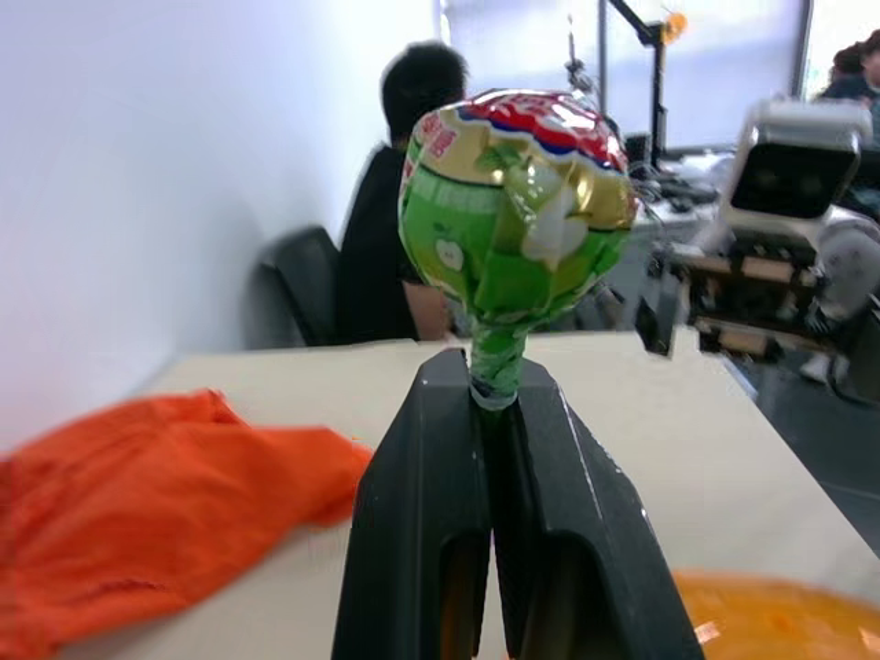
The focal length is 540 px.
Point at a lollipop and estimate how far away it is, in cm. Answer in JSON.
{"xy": [517, 205], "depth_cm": 6.5}
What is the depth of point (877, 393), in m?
0.232
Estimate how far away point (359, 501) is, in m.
0.066
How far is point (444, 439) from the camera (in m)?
0.068
